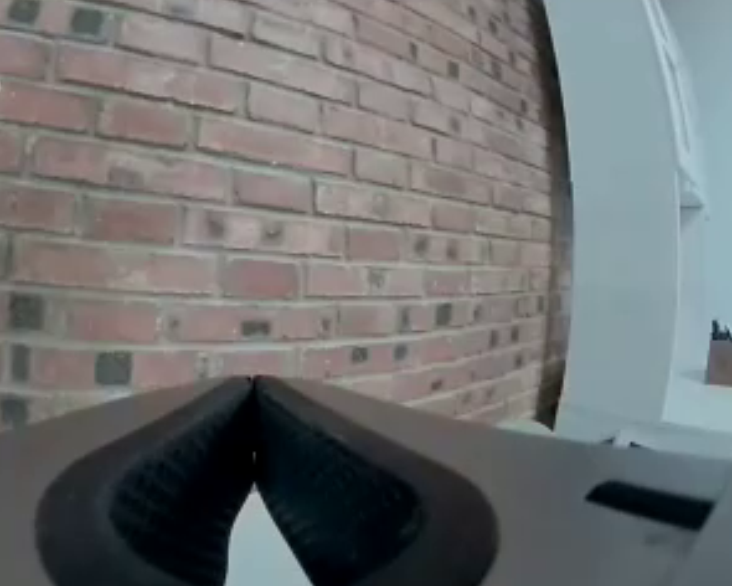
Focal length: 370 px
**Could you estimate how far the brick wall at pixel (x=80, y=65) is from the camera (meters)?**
0.295

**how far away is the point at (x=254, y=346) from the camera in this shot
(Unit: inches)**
19.6

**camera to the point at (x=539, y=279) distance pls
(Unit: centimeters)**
98.4

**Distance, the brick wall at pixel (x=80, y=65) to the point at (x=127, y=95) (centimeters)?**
7.0

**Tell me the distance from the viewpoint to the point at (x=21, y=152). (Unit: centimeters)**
27.6

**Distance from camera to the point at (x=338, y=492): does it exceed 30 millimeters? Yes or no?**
Yes.

